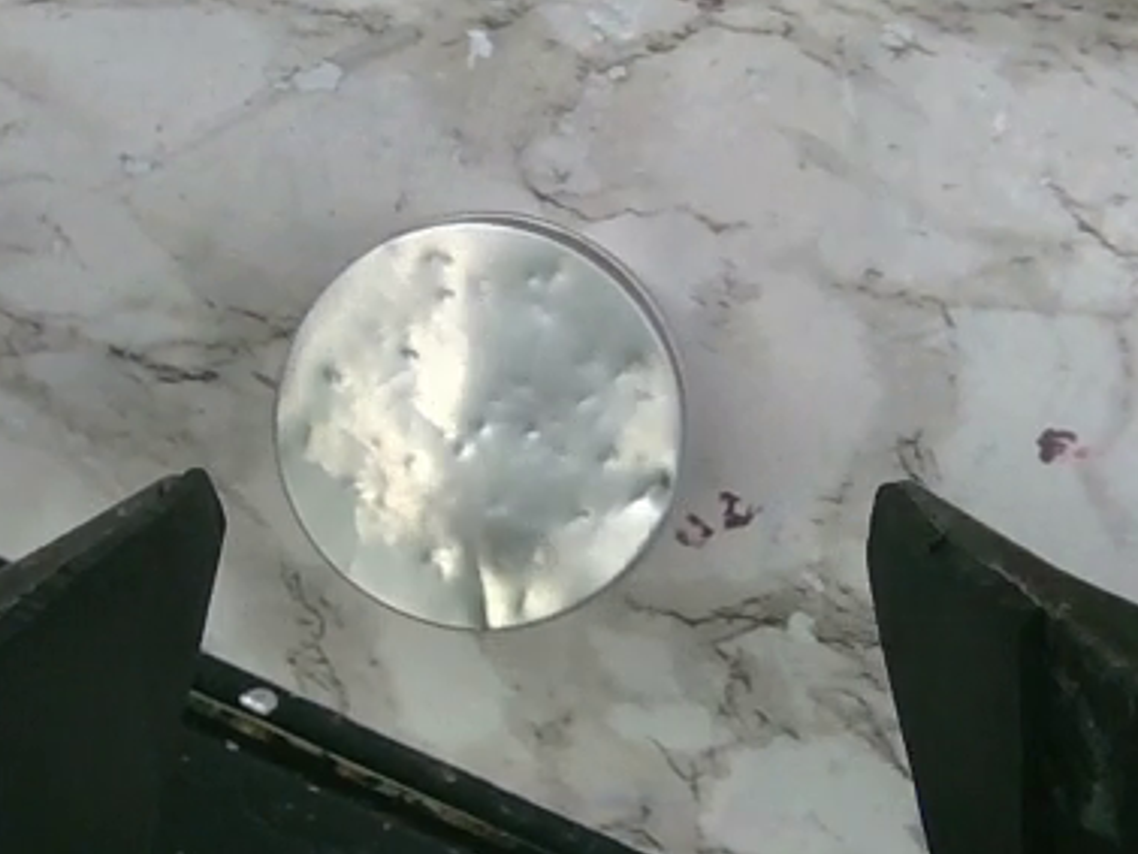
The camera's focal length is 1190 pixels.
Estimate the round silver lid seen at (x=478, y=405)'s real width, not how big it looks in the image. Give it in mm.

80

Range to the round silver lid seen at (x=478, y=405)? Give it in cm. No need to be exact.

23

